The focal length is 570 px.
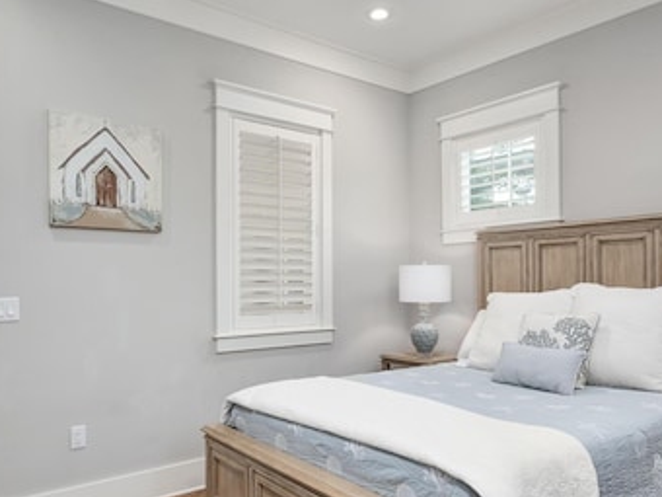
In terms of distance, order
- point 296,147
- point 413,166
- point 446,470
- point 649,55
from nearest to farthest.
1. point 446,470
2. point 649,55
3. point 296,147
4. point 413,166

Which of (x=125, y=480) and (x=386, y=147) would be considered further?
(x=386, y=147)

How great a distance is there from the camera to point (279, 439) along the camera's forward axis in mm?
2295

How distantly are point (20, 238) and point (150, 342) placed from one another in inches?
34.1

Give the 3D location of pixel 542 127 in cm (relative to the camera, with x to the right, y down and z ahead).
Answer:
(135, -76, 376)

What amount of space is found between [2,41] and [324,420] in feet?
7.82

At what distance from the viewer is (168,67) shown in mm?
3355

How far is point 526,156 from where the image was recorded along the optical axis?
3856 mm

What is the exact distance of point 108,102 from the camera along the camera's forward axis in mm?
3115

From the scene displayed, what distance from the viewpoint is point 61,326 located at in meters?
2.87

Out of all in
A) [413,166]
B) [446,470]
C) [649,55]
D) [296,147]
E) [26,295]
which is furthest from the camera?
[413,166]

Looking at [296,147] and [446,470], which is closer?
[446,470]

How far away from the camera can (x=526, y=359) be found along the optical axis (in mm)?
2693

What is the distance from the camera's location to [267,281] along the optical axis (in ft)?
12.1

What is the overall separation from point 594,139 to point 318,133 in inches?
69.5

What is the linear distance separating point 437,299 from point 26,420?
8.66ft

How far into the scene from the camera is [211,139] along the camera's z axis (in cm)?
350

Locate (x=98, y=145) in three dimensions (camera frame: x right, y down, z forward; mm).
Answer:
(-1241, -542, 3039)

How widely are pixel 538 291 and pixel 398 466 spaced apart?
222 centimetres

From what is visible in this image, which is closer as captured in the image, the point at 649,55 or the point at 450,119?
the point at 649,55

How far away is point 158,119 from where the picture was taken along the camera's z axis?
329 centimetres

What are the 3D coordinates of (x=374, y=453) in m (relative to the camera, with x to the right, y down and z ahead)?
(0.15, 0.68, 1.85)

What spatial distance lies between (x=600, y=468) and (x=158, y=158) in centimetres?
264
